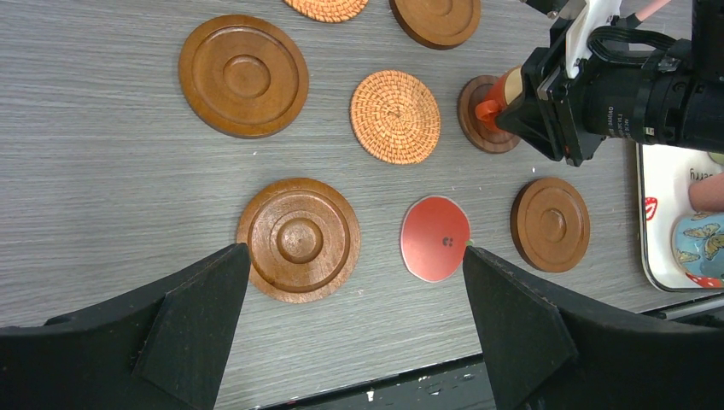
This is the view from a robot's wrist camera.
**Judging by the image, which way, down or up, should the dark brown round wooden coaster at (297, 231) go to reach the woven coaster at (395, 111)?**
Up.

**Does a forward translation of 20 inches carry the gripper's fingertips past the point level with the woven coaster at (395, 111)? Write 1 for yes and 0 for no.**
1

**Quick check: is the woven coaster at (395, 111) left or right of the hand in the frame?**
Right.

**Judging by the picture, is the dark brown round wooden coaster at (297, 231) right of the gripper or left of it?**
Left.

